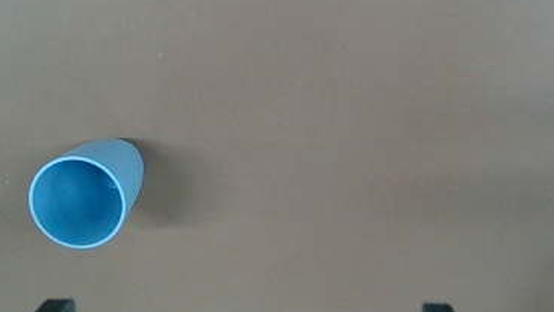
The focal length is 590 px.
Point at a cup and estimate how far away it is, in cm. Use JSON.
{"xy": [85, 191], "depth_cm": 53.5}
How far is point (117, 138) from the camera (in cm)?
56.3
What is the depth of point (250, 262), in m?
0.587
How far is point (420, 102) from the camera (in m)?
0.551
